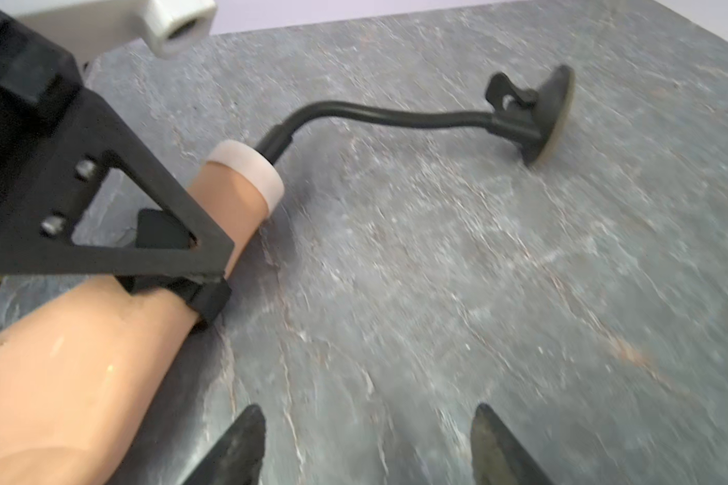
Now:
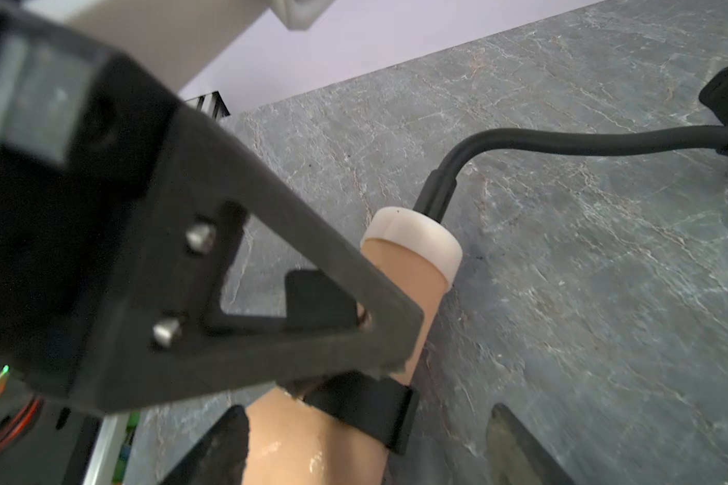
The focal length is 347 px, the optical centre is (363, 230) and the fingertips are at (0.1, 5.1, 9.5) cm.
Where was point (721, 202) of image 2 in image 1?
[513, 170]
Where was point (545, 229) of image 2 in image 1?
[392, 180]
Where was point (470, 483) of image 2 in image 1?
[298, 360]
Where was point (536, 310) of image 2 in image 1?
[371, 239]
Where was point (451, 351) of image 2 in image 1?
[300, 268]
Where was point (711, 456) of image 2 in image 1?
[463, 331]
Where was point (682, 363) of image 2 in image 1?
[461, 275]
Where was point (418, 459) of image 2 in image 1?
[258, 345]
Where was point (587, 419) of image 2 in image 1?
[391, 312]
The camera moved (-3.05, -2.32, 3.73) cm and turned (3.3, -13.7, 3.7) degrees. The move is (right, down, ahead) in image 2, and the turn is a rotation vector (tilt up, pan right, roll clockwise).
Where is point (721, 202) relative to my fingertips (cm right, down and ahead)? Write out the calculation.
Same point in image 1: (513, 170)
Lens distortion: small
Corrected for the turn = (513, 170) rotated by (-3.3, 13.7, -3.7) degrees = (618, 169)
Disparity in x = 618 - 721 = -103 px
Pixels from centre = 618 - 363 = 255 px
Depth = (focal length * move right - pixels from centre * move ahead) / disparity = (347 * (-3.05) - 255 * 3.73) / (-103) = (-1058.35 - 951.15) / (-103) = -2009.5 / (-103) = 19.5 cm
Right of the camera: about 20.1 cm
Down from the camera: about -1.4 cm
From the fingertips = (right, down, depth) - fingertips = (20.1, -1.4, 19.5) - (0.1, 5.1, 9.5) = (20.0, -6.5, 10.0) cm
Between the fingers? no
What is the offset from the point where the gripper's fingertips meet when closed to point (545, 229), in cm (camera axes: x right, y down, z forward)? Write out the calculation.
Same point in image 1: (392, 180)
Lens distortion: small
Corrected for the turn = (392, 180) rotated by (-3.3, 13.7, -3.7) degrees = (476, 194)
Disparity in x = 476 - 545 = -69 px
Pixels from centre = 476 - 363 = 113 px
Depth = (focal length * move right - pixels from centre * move ahead) / disparity = (347 * (-3.05) - 113 * 3.73) / (-69) = (-1058.35 - 421.49) / (-69) = -1479.84 / (-69) = 21.4 cm
Right of the camera = (x - centre x) * depth / focal length = (545 - 363) * 21.4 / 347 = 11.2 cm
Down from the camera = (y - centre y) * depth / focal length = (229 - 230) * 21.4 / 347 = -0.1 cm
From the fingertips = (right, down, depth) - fingertips = (11.2, -0.1, 21.4) - (0.1, 5.1, 9.5) = (11.1, -5.2, 11.9) cm
Between the fingers? no
